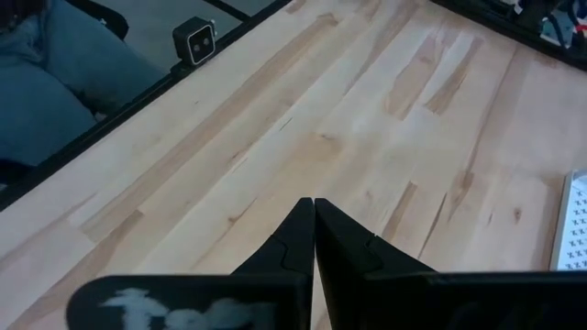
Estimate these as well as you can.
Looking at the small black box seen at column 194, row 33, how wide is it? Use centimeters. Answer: 5
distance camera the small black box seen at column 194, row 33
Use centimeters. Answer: 37
